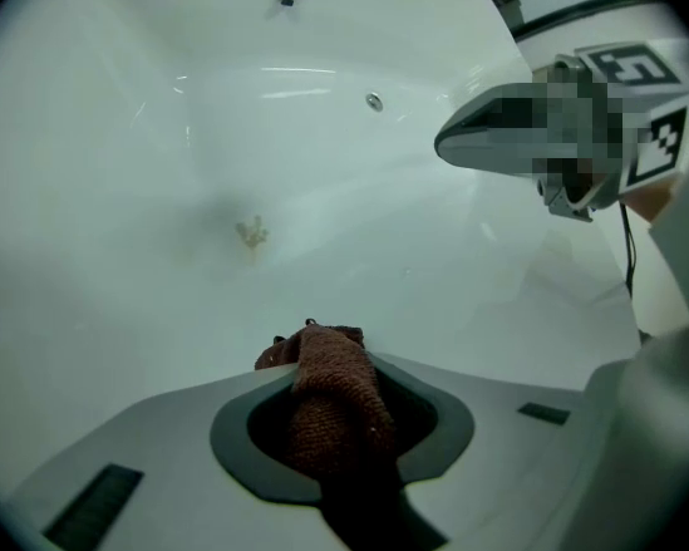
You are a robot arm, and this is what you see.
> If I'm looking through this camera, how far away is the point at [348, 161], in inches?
It's 15.3 inches away.
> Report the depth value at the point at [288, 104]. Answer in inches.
Estimated at 12.1 inches.
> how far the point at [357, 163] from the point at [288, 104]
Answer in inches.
approx 8.0 inches
